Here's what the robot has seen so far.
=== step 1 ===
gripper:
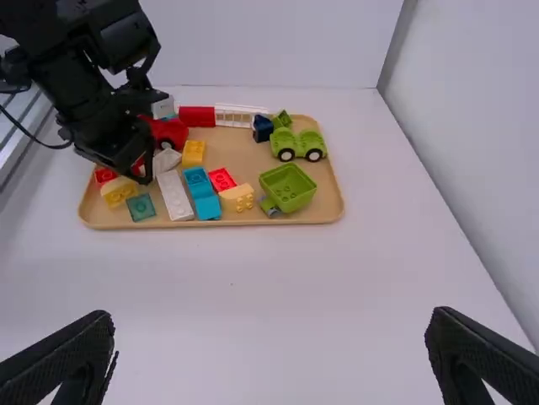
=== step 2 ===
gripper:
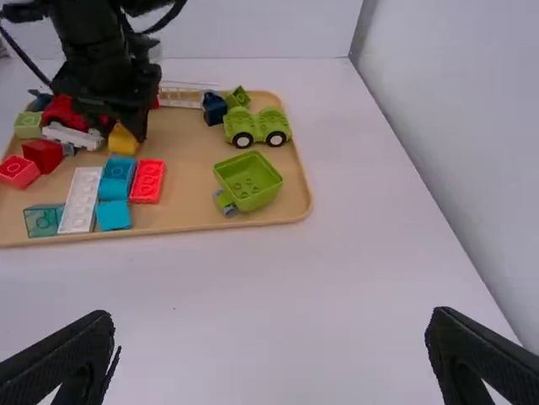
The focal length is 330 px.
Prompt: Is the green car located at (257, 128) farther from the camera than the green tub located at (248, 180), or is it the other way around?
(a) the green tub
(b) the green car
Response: b

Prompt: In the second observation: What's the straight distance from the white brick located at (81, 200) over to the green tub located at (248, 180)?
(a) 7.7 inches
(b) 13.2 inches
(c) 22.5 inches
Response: a

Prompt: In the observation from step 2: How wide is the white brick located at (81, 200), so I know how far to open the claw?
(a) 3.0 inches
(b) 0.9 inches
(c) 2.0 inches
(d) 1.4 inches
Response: d

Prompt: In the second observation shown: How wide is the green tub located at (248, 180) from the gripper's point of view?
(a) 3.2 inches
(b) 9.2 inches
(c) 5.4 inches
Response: a

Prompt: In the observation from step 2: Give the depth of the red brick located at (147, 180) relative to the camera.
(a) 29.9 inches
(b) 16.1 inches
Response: b

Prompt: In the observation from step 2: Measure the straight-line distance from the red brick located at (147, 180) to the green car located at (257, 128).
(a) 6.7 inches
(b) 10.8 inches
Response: a

